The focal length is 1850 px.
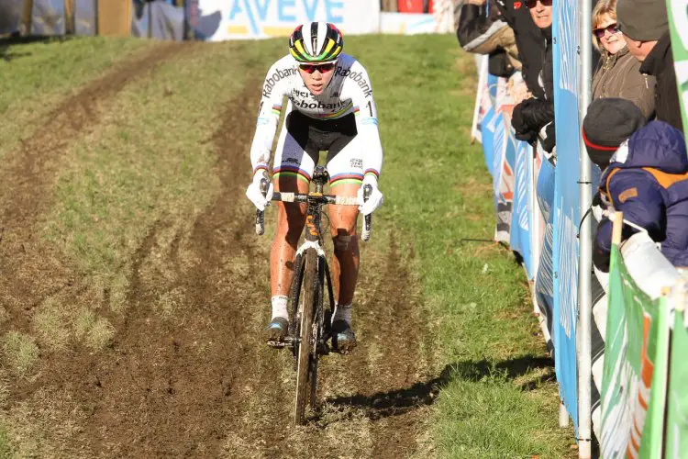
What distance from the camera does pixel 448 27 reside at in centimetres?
5741

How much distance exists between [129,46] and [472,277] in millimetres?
31076

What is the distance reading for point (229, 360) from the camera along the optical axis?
16141 mm

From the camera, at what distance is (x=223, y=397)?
47.9ft

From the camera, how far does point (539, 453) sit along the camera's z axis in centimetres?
1252

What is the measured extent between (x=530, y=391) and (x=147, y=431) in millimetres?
3195

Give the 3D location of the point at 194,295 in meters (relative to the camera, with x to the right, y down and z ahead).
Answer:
(-1.58, 0.69, 19.50)

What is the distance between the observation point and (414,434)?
1339 centimetres

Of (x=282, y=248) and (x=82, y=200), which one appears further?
(x=82, y=200)

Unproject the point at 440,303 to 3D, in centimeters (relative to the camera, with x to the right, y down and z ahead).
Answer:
(98, 75, 1872)

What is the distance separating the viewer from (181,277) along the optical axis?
20.5 meters

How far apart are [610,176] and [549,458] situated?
3.25m

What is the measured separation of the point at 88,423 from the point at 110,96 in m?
24.6

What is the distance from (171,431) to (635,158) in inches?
199

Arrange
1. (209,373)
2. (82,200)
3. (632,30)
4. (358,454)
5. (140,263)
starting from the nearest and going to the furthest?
(632,30), (358,454), (209,373), (140,263), (82,200)

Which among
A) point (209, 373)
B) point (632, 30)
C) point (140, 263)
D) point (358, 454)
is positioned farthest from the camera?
point (140, 263)

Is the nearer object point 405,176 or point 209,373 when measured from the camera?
point 209,373

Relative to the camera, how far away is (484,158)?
30.9 metres

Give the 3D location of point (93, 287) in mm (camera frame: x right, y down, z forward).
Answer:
(-2649, 615, 19547)

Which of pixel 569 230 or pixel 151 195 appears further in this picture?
pixel 151 195

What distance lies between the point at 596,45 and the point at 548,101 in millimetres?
602

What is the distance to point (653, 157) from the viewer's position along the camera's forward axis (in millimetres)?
9445

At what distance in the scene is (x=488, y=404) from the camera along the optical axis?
45.7 ft
